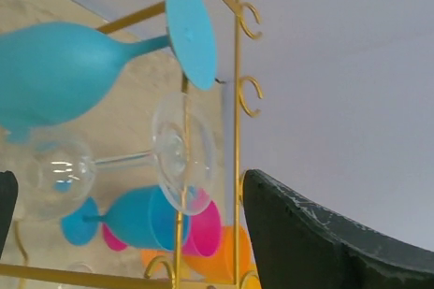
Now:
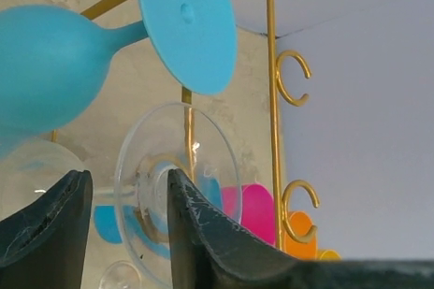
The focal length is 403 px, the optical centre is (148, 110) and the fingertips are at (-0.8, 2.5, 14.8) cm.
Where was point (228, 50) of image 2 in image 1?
[212, 65]
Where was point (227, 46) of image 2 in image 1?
[211, 62]
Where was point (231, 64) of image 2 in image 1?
[214, 73]
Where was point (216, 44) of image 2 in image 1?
[205, 58]
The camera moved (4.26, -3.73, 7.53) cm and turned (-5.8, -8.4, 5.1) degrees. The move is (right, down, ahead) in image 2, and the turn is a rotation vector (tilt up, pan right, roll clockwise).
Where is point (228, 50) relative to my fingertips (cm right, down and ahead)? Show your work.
In image 1: (212, 65)
Lens distortion: small
Without the rotation = (212, 65) rotated by (5.8, 8.4, -5.1) degrees = (270, 12)
Parallax in x = 270 - 228 = 42 px
Pixels from centre = 270 - 148 = 122 px
Depth = (focal length * move right - pixels from centre * move ahead) / parallax = (403 * 4.26 - 122 * 7.53) / 42 = (1716.78 - 918.66) / 42 = 798.12 / 42 = 19.0 cm
Right of the camera = (x - centre x) * depth / focal length = (228 - 148) * 19.0 / 403 = 3.8 cm
Down from the camera = (y - centre y) * depth / focal length = (50 - 110) * 19.0 / 403 = -2.8 cm
From the fingertips = (right, down, depth) - fingertips = (3.8, -2.8, 19.0) - (-0.8, 2.5, 14.8) = (4.6, -5.3, 4.2) cm
Between the fingers? no
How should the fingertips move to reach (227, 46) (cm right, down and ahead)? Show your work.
In image 1: (211, 62)
Lens distortion: small
Without the rotation = (211, 62) rotated by (5.8, 8.4, -5.1) degrees = (268, 9)
Parallax in x = 268 - 227 = 41 px
Pixels from centre = 268 - 148 = 120 px
Depth = (focal length * move right - pixels from centre * move ahead) / parallax = (403 * 4.26 - 120 * 7.53) / 41 = (1716.78 - 903.6) / 41 = 813.18 / 41 = 19.8 cm
Right of the camera = (x - centre x) * depth / focal length = (227 - 148) * 19.8 / 403 = 3.9 cm
Down from the camera = (y - centre y) * depth / focal length = (46 - 110) * 19.8 / 403 = -3.1 cm
From the fingertips = (right, down, depth) - fingertips = (3.9, -3.1, 19.8) - (-0.8, 2.5, 14.8) = (4.7, -5.6, 5.0) cm
Between the fingers? no
